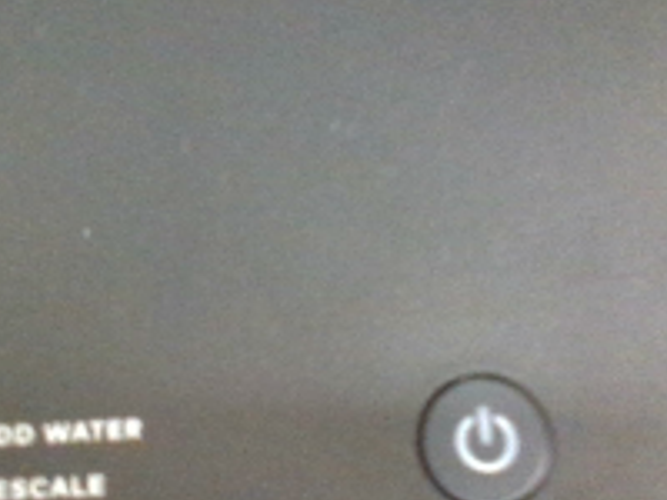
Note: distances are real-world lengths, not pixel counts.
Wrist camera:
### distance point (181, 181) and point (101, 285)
0.5in

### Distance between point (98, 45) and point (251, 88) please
0.6in

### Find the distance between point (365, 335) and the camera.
3.8in

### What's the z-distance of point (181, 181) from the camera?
3.9in

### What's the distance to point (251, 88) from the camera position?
4.0in

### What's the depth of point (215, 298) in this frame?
3.8in

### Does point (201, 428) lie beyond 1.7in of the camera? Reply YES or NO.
YES

